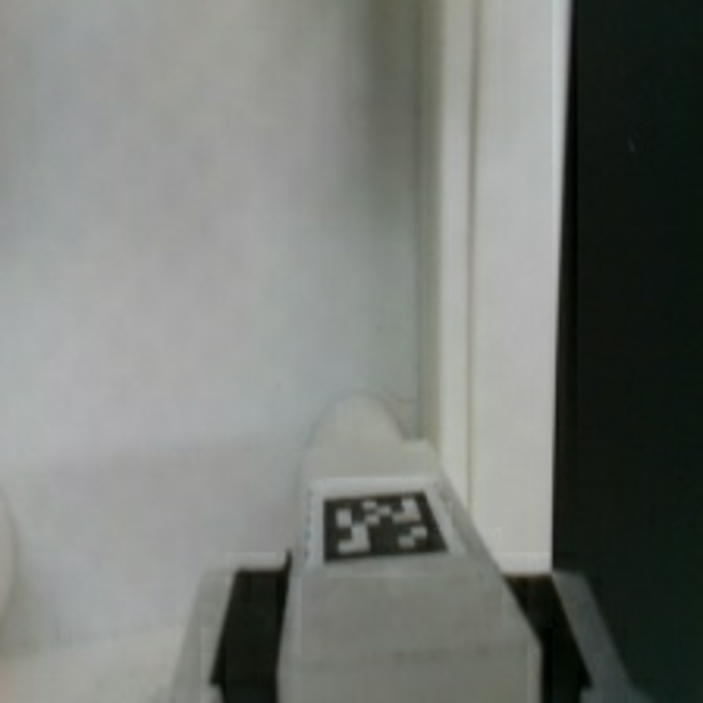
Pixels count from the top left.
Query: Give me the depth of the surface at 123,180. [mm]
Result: 133
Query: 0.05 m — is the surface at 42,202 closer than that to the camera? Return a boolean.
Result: False
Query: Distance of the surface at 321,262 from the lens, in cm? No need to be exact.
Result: 14
